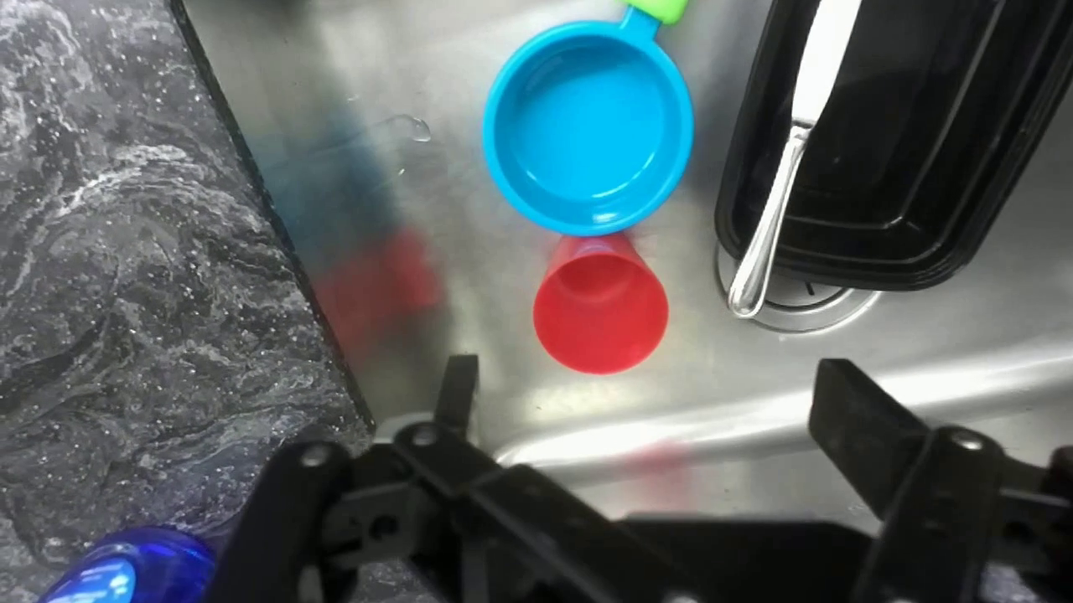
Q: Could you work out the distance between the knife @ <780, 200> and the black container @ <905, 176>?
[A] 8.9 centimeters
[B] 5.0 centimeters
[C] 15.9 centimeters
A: A
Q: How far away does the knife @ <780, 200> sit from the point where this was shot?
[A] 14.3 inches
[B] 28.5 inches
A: A
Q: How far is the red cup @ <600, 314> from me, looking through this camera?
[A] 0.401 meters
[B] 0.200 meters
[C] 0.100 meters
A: A
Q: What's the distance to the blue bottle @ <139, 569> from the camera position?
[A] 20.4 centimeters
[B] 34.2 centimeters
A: B
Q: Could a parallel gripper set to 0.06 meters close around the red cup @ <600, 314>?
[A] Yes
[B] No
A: B
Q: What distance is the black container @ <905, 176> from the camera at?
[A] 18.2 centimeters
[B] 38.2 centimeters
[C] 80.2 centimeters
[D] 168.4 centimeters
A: B
